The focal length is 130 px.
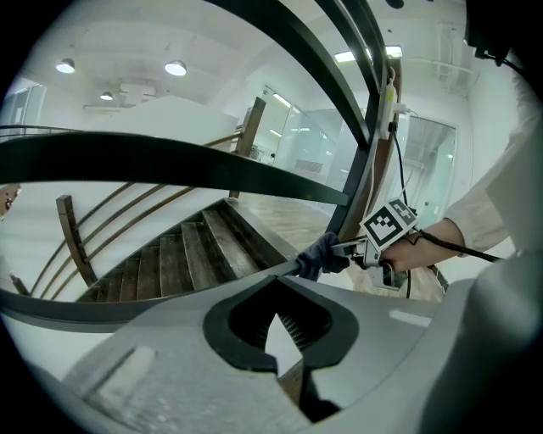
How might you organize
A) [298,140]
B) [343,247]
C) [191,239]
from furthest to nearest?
[298,140] > [191,239] > [343,247]

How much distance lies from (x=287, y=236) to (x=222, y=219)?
69.5 cm

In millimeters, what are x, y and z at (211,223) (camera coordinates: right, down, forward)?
(-583, 100, 1130)

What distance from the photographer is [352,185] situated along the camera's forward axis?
12.78 inches

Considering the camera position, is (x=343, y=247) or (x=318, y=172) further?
(x=318, y=172)

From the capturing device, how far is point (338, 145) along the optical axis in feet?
7.439

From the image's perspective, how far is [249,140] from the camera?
1335 millimetres

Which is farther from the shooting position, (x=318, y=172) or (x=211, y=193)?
(x=318, y=172)

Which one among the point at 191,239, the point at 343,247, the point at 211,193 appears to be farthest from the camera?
the point at 211,193

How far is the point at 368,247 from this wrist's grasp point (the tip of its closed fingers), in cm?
20.2

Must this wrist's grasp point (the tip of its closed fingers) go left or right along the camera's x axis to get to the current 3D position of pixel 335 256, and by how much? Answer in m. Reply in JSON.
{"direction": "right", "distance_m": 0.148}

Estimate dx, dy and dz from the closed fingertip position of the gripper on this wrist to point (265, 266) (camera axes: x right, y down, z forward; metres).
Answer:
(-0.066, 0.306, 0.703)

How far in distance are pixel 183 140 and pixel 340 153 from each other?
2567mm

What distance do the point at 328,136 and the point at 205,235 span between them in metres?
2.922

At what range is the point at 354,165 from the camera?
0.319m

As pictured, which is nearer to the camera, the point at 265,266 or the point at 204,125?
the point at 265,266

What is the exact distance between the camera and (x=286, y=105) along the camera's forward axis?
2590 millimetres

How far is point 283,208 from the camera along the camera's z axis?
1853 millimetres

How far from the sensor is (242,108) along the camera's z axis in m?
1.974

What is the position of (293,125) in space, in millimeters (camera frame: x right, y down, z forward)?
(486, -2205, 2868)

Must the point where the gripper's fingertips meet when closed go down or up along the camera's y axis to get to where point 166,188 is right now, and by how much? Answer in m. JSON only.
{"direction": "up", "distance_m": 0.299}

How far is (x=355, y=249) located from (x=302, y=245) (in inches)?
27.05

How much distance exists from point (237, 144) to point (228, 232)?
1002mm

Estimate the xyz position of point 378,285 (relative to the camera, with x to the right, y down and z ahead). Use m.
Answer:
(0.212, 0.147, 0.196)

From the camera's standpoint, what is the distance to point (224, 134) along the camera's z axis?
123.4cm

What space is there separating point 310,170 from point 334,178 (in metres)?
0.616

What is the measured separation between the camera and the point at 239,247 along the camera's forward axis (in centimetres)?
92.3
